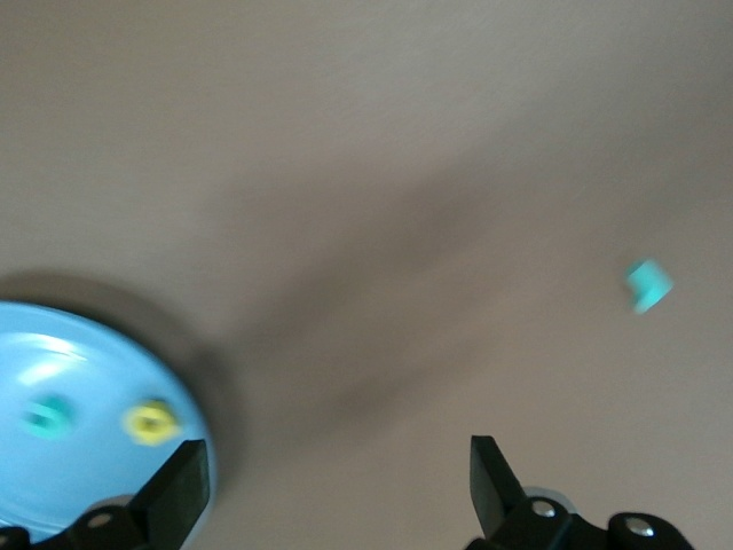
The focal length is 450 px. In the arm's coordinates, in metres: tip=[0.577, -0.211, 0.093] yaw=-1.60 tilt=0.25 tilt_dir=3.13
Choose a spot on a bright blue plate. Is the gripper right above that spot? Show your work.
Bright blue plate: at (69, 367)
Where the gripper would land: (351, 328)
Offset right in the image ≈ -0.168 m
Offset up in the image ≈ -0.019 m
Image right, in the arm's axes = (cos(yaw), sin(yaw)) = (cos(-1.60), sin(-1.60)) = (-0.029, -1.000)
Image up, in the arm's axes = (-sin(yaw), cos(yaw)) = (1.000, -0.029)
Move = offset right × image right + offset up × image up = -0.168 × (-0.029, -1.000) + (-0.019) × (1.000, -0.029) = (-0.014, 0.169) m
Goal = tip + move = (0.577, -0.211) + (-0.014, 0.169) = (0.563, -0.042) m
Distance to move = √((-0.014)² + 0.169²) = 0.170 m
Lined up (within 0.02 m)? 0.170 ≥ 0.02, so no
